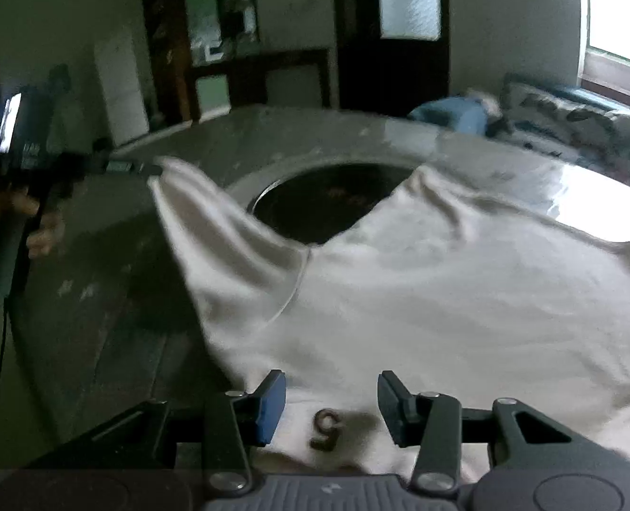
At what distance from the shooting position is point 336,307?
0.725 feet

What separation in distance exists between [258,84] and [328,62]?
746 millimetres

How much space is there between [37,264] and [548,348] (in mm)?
508

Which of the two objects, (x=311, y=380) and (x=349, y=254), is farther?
(x=349, y=254)

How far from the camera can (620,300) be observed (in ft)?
0.663

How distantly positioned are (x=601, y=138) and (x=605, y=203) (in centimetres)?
132.9

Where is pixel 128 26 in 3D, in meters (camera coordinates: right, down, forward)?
(-2.220, -2.782, 3.089)

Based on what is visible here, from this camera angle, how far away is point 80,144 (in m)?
3.392

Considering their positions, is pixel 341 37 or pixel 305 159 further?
pixel 341 37

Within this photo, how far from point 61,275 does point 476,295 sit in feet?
1.274

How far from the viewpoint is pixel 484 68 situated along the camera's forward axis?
5.328 ft

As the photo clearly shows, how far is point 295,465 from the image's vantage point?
0.140m

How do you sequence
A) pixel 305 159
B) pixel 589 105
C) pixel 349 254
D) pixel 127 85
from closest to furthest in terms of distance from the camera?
pixel 349 254
pixel 305 159
pixel 589 105
pixel 127 85

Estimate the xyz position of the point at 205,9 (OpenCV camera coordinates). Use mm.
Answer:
(-1411, -3172, 3528)

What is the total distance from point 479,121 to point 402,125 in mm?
998

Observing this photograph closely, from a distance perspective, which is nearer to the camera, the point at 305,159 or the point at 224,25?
the point at 305,159

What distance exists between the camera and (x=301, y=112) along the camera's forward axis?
752mm

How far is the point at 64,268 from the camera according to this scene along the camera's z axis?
314 millimetres

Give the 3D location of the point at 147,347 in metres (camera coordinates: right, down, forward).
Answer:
(-0.115, 0.060, 0.216)

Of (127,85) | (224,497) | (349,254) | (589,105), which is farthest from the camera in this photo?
(127,85)

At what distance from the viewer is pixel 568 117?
1253 mm

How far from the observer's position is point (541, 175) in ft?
1.343

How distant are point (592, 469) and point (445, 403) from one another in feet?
0.158
